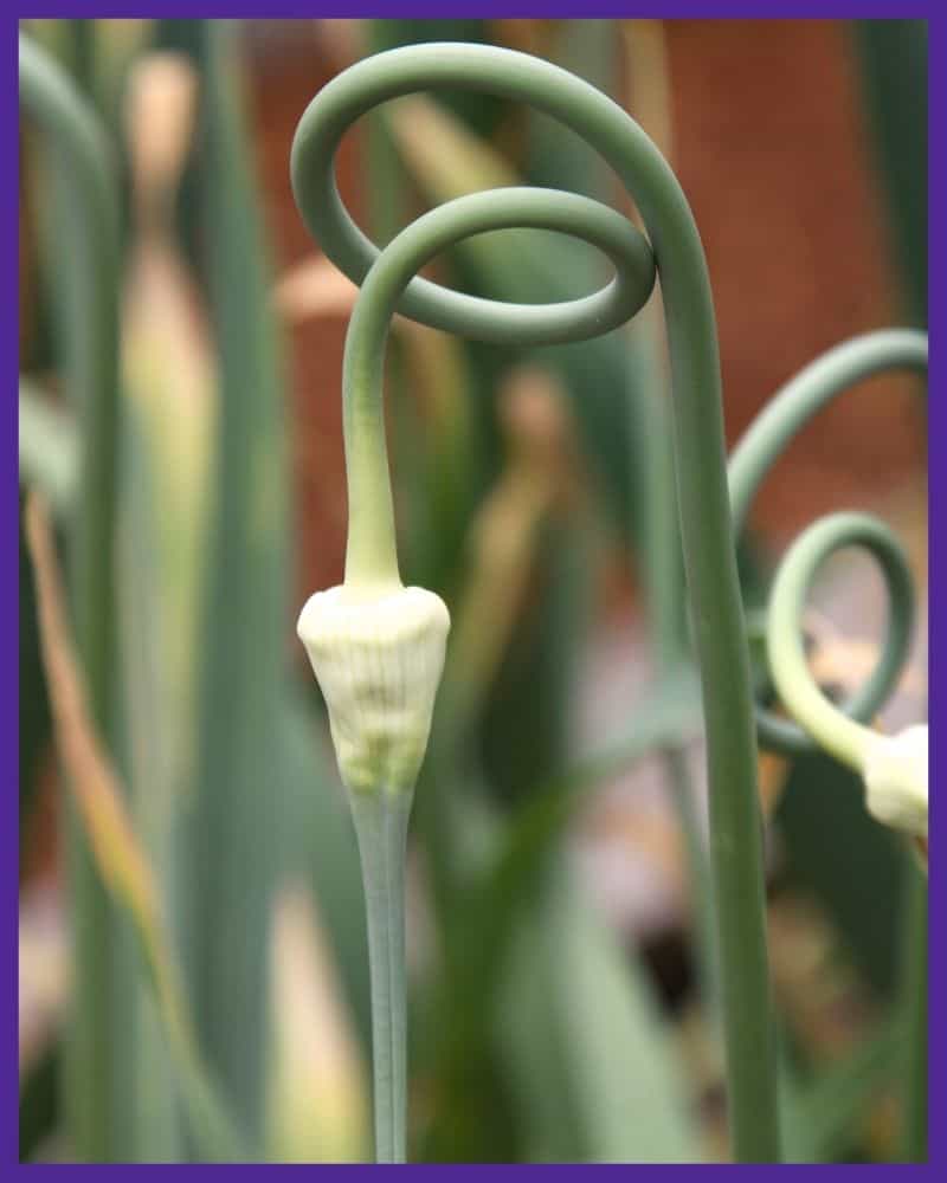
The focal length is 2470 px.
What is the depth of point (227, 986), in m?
0.669
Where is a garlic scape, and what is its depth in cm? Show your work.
Position in the image: (810, 703)
Edges: (812, 525), (923, 861)
Size in pixels = sqrt((923 - 812)**2 + (861 - 525)**2) = 354 px
True size ~ 5.5 cm
Depth = focal length * true size / size in pixels = 2470 * 5.5 / 354 = 38.4 cm
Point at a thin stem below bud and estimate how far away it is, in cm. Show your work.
Position in the image: (385, 956)
Edges: (381, 793), (392, 1162)
Size in pixels = sqrt((392 - 381)**2 + (1162 - 793)**2) = 369 px
True size ~ 5.1 cm
Depth = focal length * true size / size in pixels = 2470 * 5.1 / 369 = 34.1 cm
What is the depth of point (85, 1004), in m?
0.537
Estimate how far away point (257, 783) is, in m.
0.675
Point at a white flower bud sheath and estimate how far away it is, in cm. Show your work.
Position in the image: (378, 678)
Edges: (371, 590), (387, 792)
Size in pixels = sqrt((387 - 371)**2 + (792 - 590)**2) = 203 px
True size ~ 2.8 cm
Depth = focal length * true size / size in pixels = 2470 * 2.8 / 203 = 34.1 cm
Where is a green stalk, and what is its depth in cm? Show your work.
Position in the image: (85, 557)
Edges: (27, 44), (94, 1154)
Size in pixels = sqrt((94 - 27)**2 + (1154 - 44)**2) = 1112 px
True size ~ 22.4 cm
Depth = focal length * true size / size in pixels = 2470 * 22.4 / 1112 = 49.8 cm
